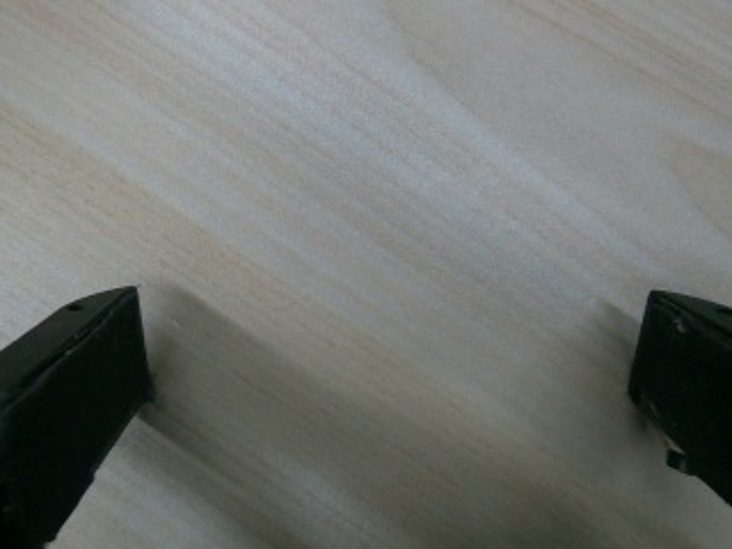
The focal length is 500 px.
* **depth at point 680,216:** 10 centimeters
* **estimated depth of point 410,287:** 10 centimeters
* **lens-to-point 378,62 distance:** 10 centimeters
